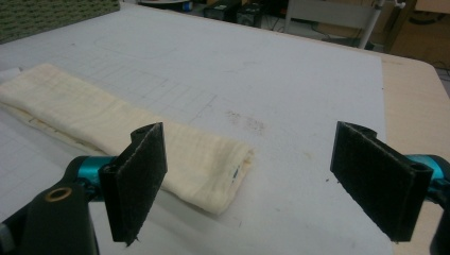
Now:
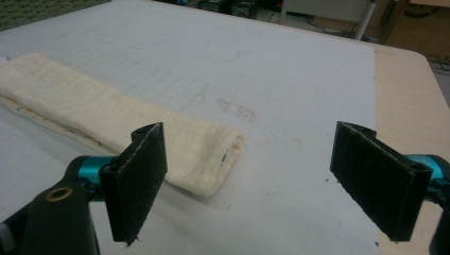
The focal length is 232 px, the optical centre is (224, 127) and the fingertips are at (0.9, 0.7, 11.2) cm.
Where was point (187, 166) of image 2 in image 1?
[198, 181]
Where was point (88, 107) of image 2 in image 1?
[99, 120]
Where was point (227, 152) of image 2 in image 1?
[238, 168]
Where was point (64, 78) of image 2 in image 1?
[75, 89]
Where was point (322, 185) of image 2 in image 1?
[333, 201]
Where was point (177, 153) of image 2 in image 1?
[188, 168]
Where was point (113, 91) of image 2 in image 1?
[122, 103]
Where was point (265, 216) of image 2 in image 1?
[277, 233]
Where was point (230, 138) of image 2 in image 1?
[241, 153]
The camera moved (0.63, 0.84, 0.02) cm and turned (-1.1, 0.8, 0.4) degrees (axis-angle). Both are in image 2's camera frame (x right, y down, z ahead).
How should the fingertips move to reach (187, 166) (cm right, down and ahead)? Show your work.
Same point in image 1: (198, 181)
Lens distortion: small
With the camera's turn undone = (198, 181) rotated by (1.1, -0.8, -0.4) degrees = (195, 177)
Parallax in y = 177 - 166 = 11 px
Pixels from centre = 177 - 127 = 50 px
Depth = (focal length * move down - pixels from centre * move ahead) / parallax = (232 * 0.84 - 50 * 0.02) / 11 = (194.88 - 1) / 11 = 193.88 / 11 = 17.6 cm
Right of the camera = (x - centre x) * depth / focal length = (187 - 224) * 17.6 / 232 = -2.8 cm
Down from the camera = (y - centre y) * depth / focal length = (166 - 127) * 17.6 / 232 = 3.0 cm
Offset = (right, down, depth) - fingertips = (-2.8, 3.0, 17.6) - (0.9, 0.7, 11.2) = (-3.7, 2.3, 6.4) cm
Would the fingertips close on that exact spot? no
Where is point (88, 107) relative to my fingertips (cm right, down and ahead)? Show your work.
Same point in image 1: (99, 120)
Lens distortion: small
With the camera's turn undone = (99, 120) rotated by (1.1, -0.8, -0.4) degrees = (95, 116)
Parallax in y = 116 - 107 = 9 px, too small to triangulate
Depth ≈ 22.1 cm
Right of the camera = (x - centre x) * depth / focal length = (88 - 224) * 22.1 / 232 = -13.0 cm
Down from the camera = (y - centre y) * depth / focal length = (107 - 127) * 22.1 / 232 = -1.9 cm
Offset = (right, down, depth) - fingertips = (-13.0, -1.9, 22.1) - (0.9, 0.7, 11.2) = (-13.9, -2.6, 10.9) cm
Would the fingertips close on that exact spot? no
